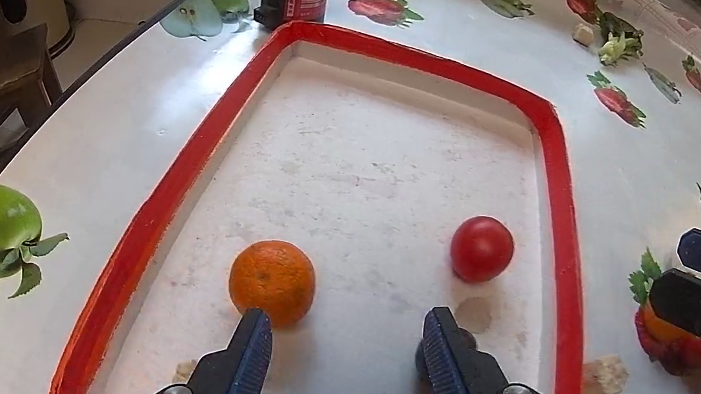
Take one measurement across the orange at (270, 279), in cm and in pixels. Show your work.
Actual span ≈ 3.6 cm
Opposite edges: (233, 262), (313, 300)
Span in the image = sqrt((313 - 233)^2 + (300 - 262)^2) = 89 px
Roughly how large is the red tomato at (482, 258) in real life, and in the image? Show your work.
Actual span ≈ 3.3 cm
Opposite edges: (482, 216), (482, 283)
Span in the image = 283 - 216 = 67 px
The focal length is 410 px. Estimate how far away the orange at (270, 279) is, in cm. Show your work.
Depth = focal length * actual span / span in the image = 410 * 3.6 / 89 = 16.6 cm
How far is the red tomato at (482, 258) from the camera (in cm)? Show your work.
Depth = focal length * actual span / span in the image = 410 * 3.3 / 67 = 20.2 cm
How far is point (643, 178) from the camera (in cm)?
28.6
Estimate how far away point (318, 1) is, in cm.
30.2
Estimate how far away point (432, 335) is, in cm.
10.9
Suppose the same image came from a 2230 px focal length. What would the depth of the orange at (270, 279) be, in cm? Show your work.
Depth = focal length * actual span / span in the image = 2230 * 3.6 / 89 = 90.2 cm
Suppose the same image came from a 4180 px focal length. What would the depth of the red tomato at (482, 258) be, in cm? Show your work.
Depth = focal length * actual span / span in the image = 4180 * 3.3 / 67 = 205.9 cm
